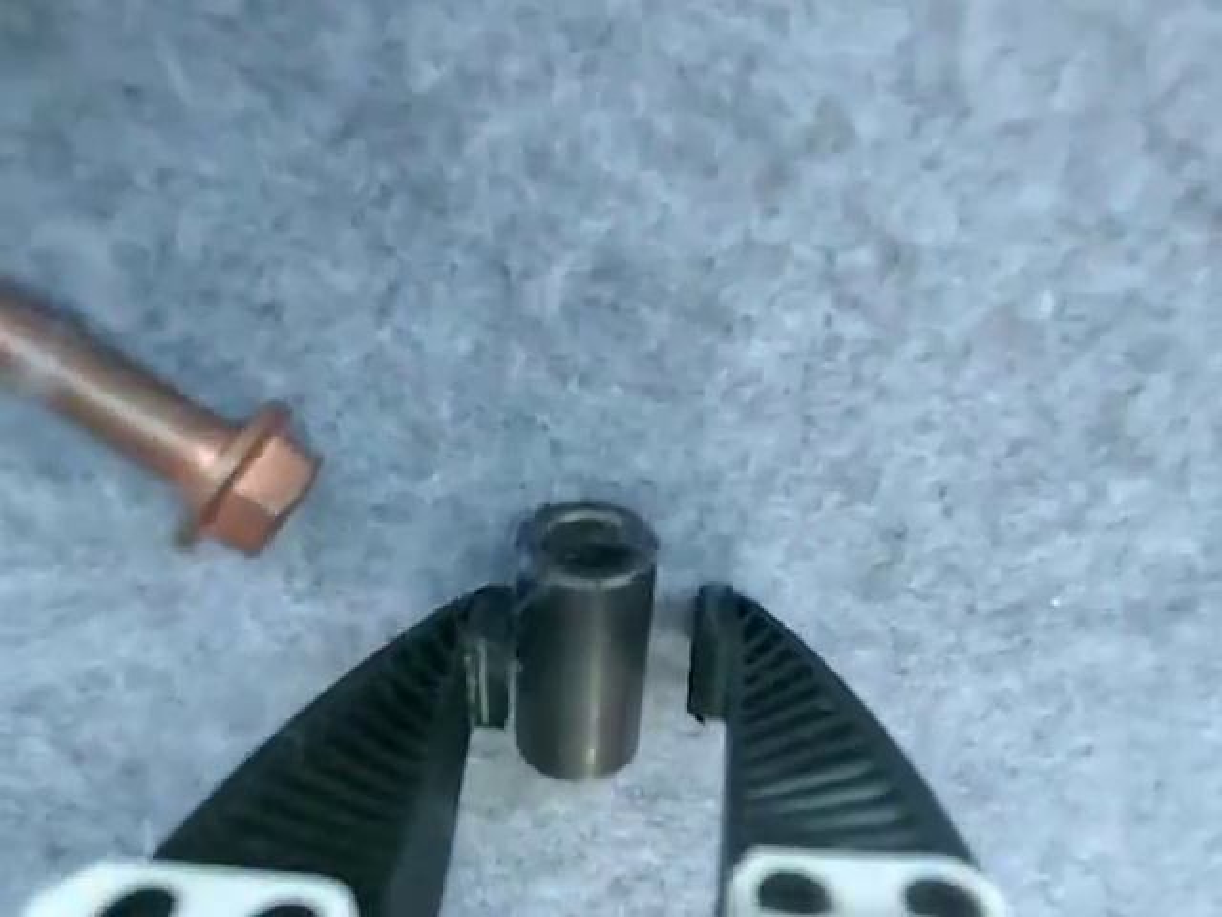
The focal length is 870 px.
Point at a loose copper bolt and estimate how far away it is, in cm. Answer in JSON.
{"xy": [182, 444], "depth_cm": 9.9}
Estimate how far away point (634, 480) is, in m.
0.112
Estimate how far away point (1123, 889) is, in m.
0.151
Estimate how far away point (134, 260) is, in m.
0.099
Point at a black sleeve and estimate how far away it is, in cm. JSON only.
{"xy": [583, 667], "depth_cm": 10.6}
